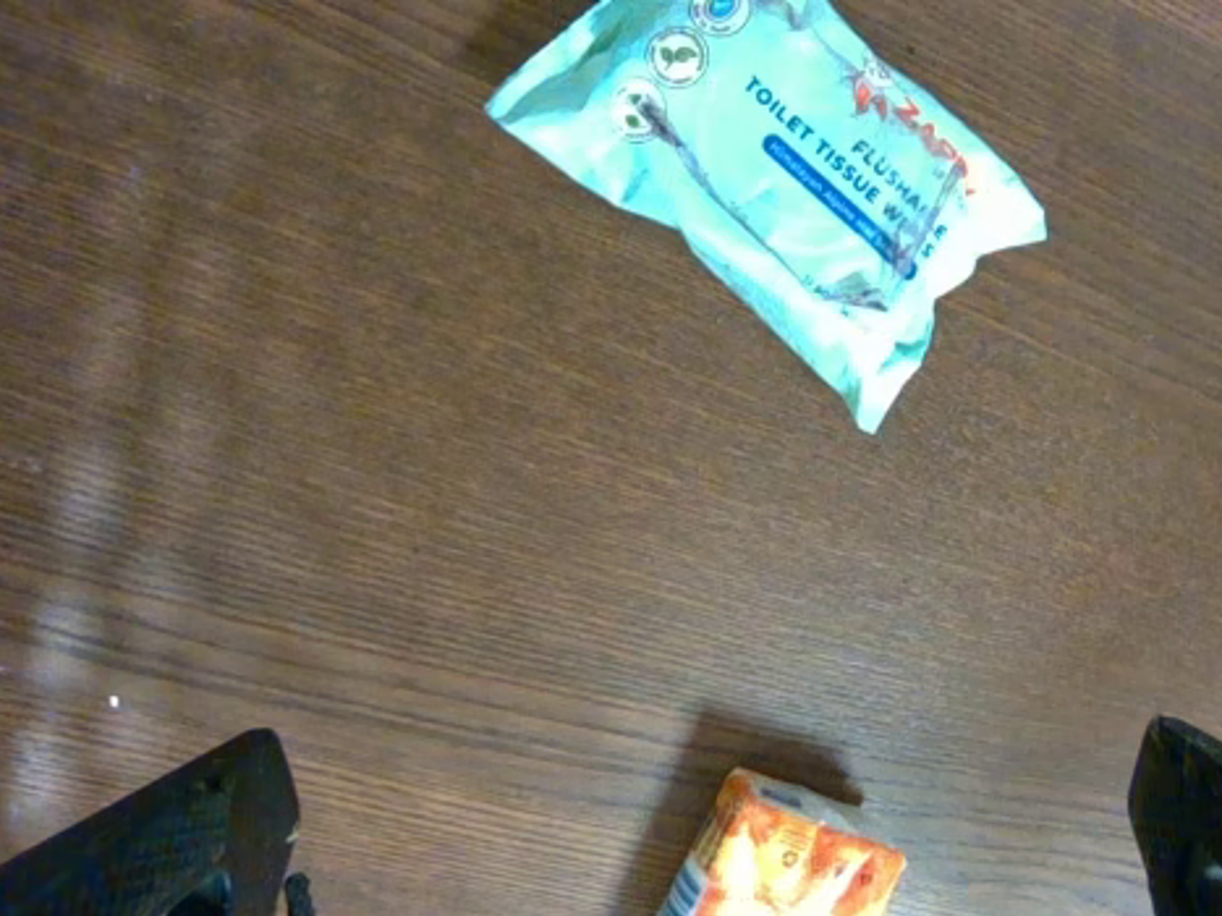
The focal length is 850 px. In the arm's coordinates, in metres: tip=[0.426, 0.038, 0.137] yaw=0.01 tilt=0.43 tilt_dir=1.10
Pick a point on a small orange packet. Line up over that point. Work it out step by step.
Small orange packet: at (788, 878)
Going straight down, the gripper lands at: (610, 551)
Gap right in the image ≈ 0.047 m
Gap up in the image ≈ -0.089 m
Image right, in the arm's axes = (cos(yaw), sin(yaw)) = (cos(0.01), sin(0.01)) = (1.000, 0.010)
Image up, in the arm's axes = (-sin(yaw), cos(yaw)) = (-0.010, 1.000)
Move = gap right * image right + gap up * image up = 0.047 * (1.000, 0.010) + (-0.089) * (-0.010, 1.000) = (0.048, -0.089) m
Target = tip + move = (0.426, 0.038) + (0.048, -0.089) = (0.474, -0.051) m
Length of the move = sqrt(0.048^2 + (-0.089)^2) = 0.101 m
Lined up already (within 0.02 m)? 0.101 >= 0.02, so no
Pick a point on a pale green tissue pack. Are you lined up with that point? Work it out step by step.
Pale green tissue pack: at (720, 108)
Going straight down, the gripper lands at: (610, 551)
Gap right in the image ≈ 0.022 m
Gap up in the image ≈ 0.109 m
Image right, in the arm's axes = (cos(yaw), sin(yaw)) = (cos(0.01), sin(0.01)) = (1.000, 0.010)
Image up, in the arm's axes = (-sin(yaw), cos(yaw)) = (-0.010, 1.000)
Move = gap right * image right + gap up * image up = 0.022 * (1.000, 0.010) + 0.109 * (-0.010, 1.000) = (0.021, 0.109) m
Target = tip + move = (0.426, 0.038) + (0.021, 0.109) = (0.447, 0.147) m
Length of the move = sqrt(0.021^2 + 0.109^2) = 0.111 m
Lined up (within 0.02 m)? 0.111 >= 0.02, so no
